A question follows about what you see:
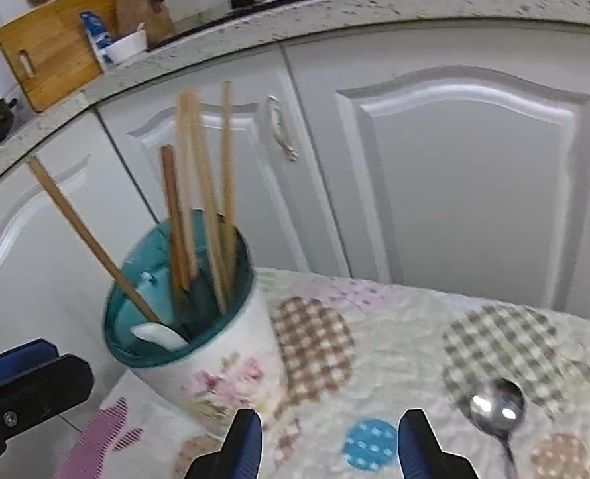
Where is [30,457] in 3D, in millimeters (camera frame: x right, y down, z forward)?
(-551, 402, 610)

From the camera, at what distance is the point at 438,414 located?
10.39 inches

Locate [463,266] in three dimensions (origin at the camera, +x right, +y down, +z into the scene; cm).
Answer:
(26.5, 3.7, 61.0)

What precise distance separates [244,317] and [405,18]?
361 mm

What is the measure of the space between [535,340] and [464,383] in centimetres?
7.3

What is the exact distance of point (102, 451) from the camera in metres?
0.32

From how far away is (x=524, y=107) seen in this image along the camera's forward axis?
1.348 feet

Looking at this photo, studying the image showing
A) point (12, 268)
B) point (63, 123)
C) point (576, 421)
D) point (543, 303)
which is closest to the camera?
point (576, 421)

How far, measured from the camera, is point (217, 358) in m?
0.24

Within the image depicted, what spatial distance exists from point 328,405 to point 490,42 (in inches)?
16.24

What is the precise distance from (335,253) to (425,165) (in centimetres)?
26.0

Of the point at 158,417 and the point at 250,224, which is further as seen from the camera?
the point at 250,224

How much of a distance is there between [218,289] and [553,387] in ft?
0.88

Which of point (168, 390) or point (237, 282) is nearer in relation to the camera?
point (168, 390)

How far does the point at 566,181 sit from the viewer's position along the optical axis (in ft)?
1.43

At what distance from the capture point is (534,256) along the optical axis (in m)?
0.53

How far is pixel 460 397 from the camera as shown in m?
0.27

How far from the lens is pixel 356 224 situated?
0.66 m

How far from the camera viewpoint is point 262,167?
0.67m

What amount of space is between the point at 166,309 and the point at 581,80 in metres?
0.48

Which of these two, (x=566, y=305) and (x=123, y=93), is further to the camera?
(x=123, y=93)

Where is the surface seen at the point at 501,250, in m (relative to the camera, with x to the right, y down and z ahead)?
(0.305, 0.006, 0.554)

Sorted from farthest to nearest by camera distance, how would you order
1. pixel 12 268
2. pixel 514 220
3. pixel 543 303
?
pixel 12 268
pixel 543 303
pixel 514 220
